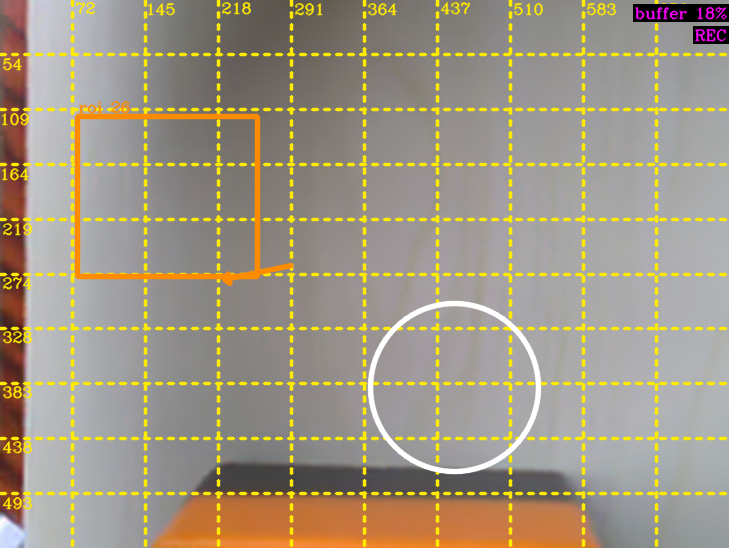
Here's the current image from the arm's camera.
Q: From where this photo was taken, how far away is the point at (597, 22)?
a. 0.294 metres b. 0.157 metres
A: a.
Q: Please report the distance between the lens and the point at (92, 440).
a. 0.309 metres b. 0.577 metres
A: a.
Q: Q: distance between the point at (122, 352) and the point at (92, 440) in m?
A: 0.021 metres
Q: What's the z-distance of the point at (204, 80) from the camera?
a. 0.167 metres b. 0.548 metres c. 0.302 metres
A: c.
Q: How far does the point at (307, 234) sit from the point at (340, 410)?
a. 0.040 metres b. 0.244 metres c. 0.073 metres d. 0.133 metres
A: a.
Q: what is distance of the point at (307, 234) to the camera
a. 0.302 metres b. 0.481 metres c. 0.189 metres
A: a.
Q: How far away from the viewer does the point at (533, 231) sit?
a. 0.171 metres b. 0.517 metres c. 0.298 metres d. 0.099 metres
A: c.
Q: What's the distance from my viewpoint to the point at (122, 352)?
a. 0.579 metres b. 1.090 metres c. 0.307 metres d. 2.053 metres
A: c.
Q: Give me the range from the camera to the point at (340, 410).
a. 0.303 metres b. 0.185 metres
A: a.
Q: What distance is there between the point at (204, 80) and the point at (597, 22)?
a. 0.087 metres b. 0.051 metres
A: a.
